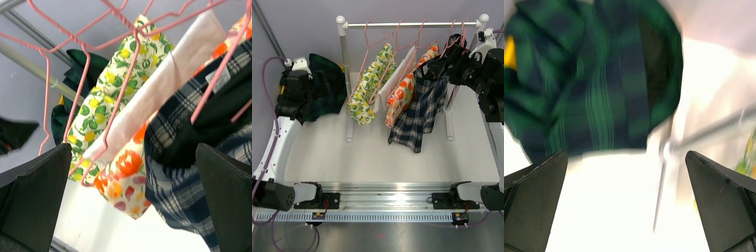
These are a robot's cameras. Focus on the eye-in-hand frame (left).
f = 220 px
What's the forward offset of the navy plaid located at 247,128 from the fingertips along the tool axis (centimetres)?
Approx. 6.1cm.
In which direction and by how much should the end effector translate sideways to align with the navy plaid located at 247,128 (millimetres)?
Probably 120mm to the right.
